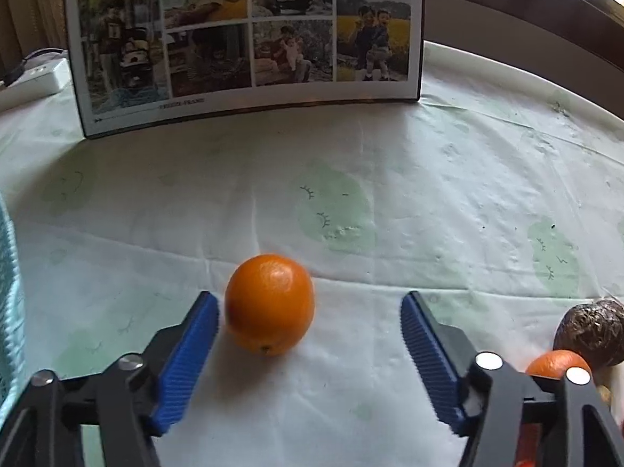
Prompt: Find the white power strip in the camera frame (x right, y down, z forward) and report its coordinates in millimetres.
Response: (-319, -157, 268)

